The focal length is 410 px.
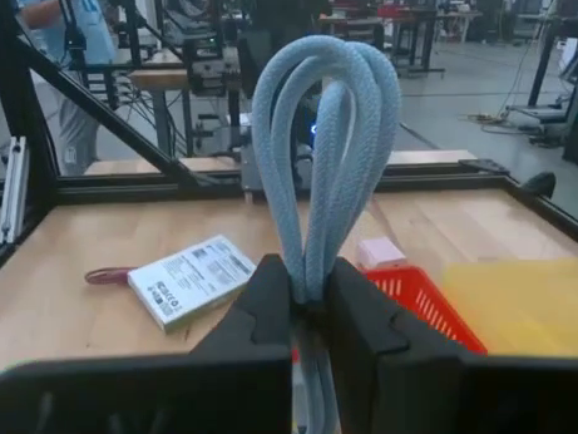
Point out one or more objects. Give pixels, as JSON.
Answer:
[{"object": "pale coiled cable", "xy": [316, 138]}]

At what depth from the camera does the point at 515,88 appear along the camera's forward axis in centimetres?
414.4

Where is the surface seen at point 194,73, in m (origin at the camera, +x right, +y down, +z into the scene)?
(-0.091, -0.138, 0.389)

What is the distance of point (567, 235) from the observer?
552mm

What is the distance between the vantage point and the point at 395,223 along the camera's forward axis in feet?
1.89

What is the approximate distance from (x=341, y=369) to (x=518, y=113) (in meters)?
4.48

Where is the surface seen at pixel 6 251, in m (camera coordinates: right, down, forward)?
(-0.348, 0.042, 0.490)

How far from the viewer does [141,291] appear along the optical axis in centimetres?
39.8

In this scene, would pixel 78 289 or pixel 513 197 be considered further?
pixel 513 197

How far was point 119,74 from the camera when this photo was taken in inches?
70.82

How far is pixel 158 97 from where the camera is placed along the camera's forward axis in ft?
6.11

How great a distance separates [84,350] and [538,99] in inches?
185.15

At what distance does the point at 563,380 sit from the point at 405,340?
0.097 feet

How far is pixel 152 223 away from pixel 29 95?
9.38 inches

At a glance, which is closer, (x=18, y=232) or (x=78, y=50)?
(x=18, y=232)

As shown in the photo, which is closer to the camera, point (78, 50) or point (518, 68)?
point (78, 50)

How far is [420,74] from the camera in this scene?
4517 millimetres

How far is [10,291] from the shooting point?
0.43 m
